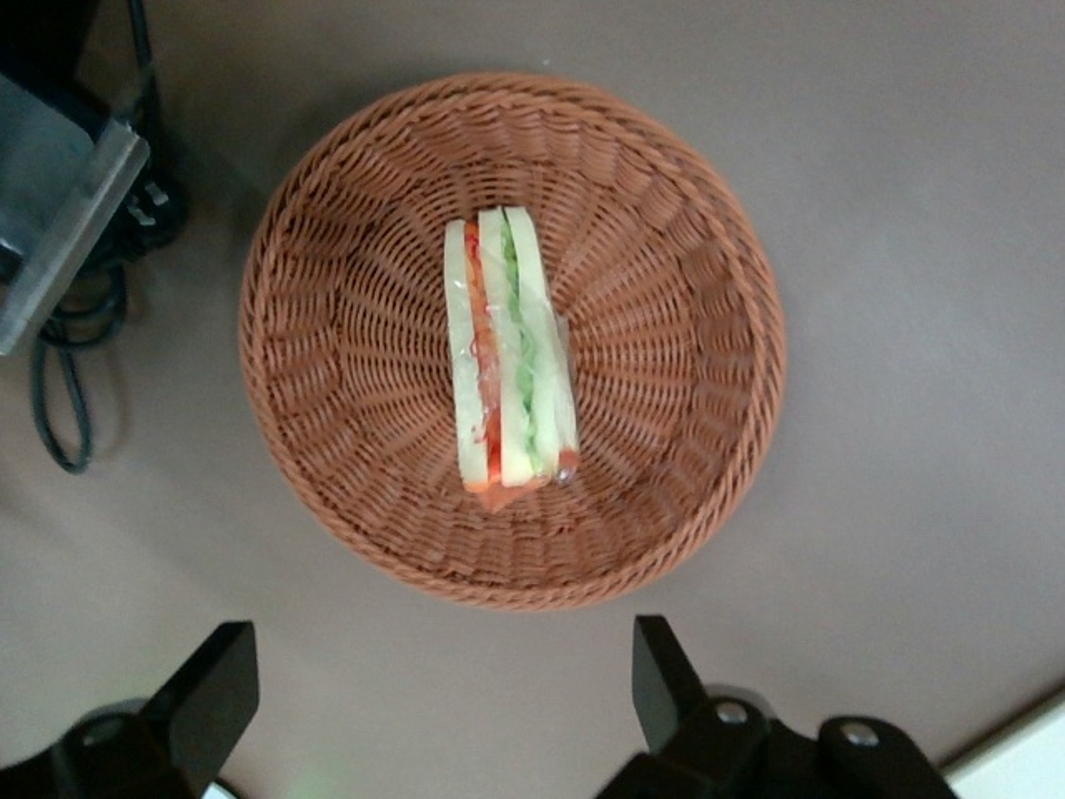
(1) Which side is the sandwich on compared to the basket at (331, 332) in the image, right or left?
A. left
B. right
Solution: B.
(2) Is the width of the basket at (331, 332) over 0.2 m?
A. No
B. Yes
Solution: B.
